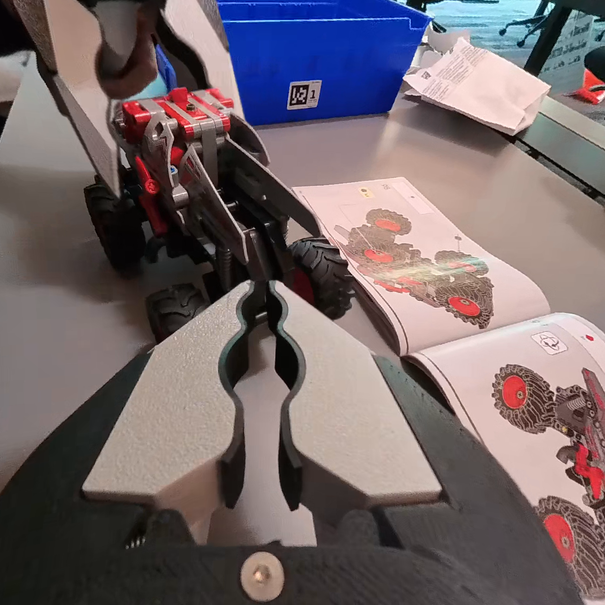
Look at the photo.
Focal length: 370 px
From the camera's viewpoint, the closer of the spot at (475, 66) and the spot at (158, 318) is the spot at (158, 318).
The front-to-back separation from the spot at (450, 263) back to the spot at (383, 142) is 153 millimeters.
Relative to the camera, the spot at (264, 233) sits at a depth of 190 millimeters.
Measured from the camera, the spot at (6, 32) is 247 millimeters away.
